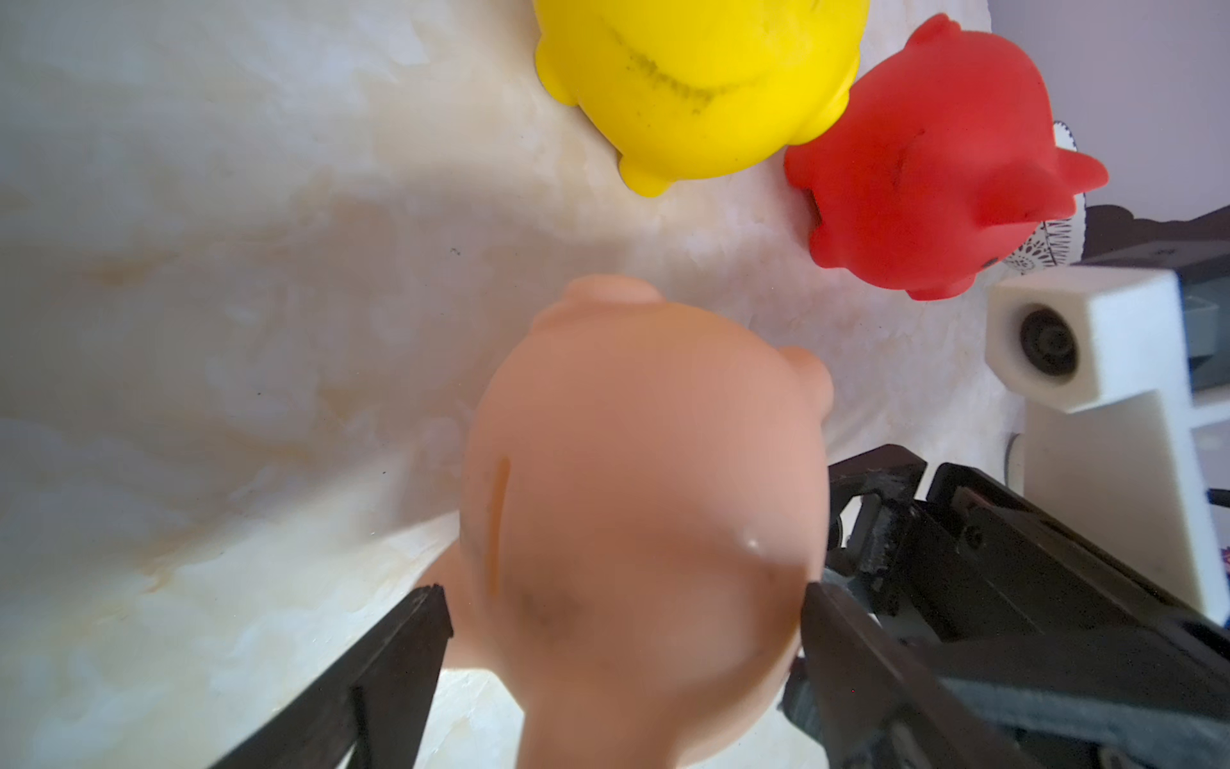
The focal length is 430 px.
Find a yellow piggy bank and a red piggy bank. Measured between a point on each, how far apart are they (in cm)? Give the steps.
Yellow piggy bank: pixel (706, 84), depth ≈ 12.7 cm
Red piggy bank: pixel (937, 174), depth ≈ 19.2 cm
Gap across the image ≈ 11.7 cm
Depth gap = 19.2 - 12.7 = 6.5 cm
Straight-line distance = √(gap across the image² + depth gap²) = √(11.7² + 6.5²) = 13.4 cm
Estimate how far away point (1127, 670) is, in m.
0.090
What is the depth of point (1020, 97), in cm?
18.3
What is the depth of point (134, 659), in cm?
11.3
